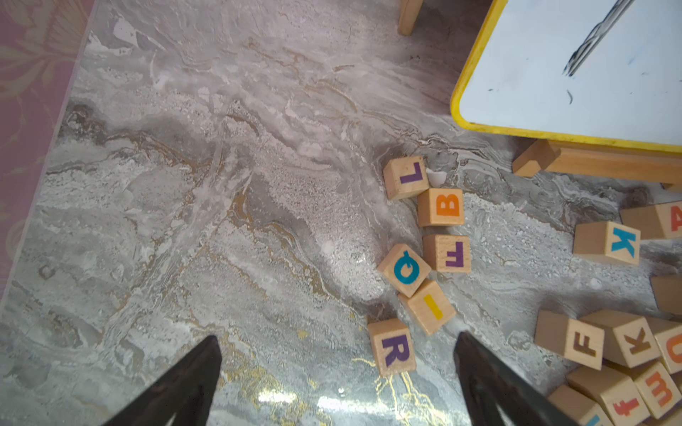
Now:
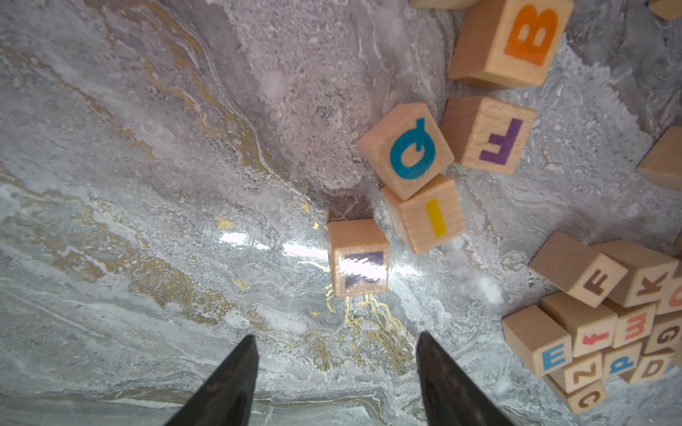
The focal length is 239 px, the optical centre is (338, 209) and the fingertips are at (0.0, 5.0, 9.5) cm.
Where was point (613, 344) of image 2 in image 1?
[653, 413]
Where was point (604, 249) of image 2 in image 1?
[588, 318]
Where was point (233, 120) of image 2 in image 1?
[308, 268]
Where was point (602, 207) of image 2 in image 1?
[567, 285]
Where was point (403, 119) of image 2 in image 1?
[397, 252]
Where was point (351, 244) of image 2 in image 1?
[384, 331]
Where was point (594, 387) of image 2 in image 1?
out of view
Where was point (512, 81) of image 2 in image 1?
[448, 224]
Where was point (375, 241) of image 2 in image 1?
[399, 327]
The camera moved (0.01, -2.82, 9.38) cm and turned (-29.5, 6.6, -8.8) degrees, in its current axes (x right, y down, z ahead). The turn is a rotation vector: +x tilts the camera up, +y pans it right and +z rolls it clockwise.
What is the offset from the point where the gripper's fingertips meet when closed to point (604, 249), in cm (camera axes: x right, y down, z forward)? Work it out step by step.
Same point in image 1: (588, 318)
Lens distortion: small
Corrected for the turn = (588, 318) rotated by (29.5, -6.6, 8.8) degrees = (507, 212)
Disparity in x = 507 - 604 = -97 px
Pixels from centre = 507 - 338 = 169 px
Depth = (focal length * move right - pixels from centre * move ahead) / disparity = (239 * 0.01 - 169 * 9.38) / (-97) = (2.39 - 1585.22) / (-97) = -1582.83 / (-97) = 16.3 cm
Right of the camera ≈ 18.2 cm
Down from the camera ≈ 2.6 cm
From the fingertips = (right, down, depth) - fingertips = (18.2, 2.6, 16.3) - (0.0, 5.0, 9.5) = (18.2, -2.4, 6.8) cm
Between the fingers? no
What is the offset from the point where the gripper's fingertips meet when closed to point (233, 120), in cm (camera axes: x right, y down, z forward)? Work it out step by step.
Same point in image 1: (308, 268)
Lens distortion: small
Corrected for the turn = (308, 268) rotated by (29.5, -6.6, 8.8) degrees = (279, 135)
Disparity in x = 279 - 233 = 46 px
Pixels from centre = 279 - 338 = -59 px
Depth = (focal length * move right - pixels from centre * move ahead) / disparity = (239 * 0.01 - (-59) * 9.38) / 46 = (2.39 - (-553.42)) / 46 = 555.81 / 46 = 12.1 cm
Right of the camera ≈ -5.3 cm
Down from the camera ≈ -4.2 cm
From the fingertips = (right, down, depth) - fingertips = (-5.3, -4.2, 12.1) - (0.0, 5.0, 9.5) = (-5.3, -9.2, 2.6) cm
Between the fingers? no
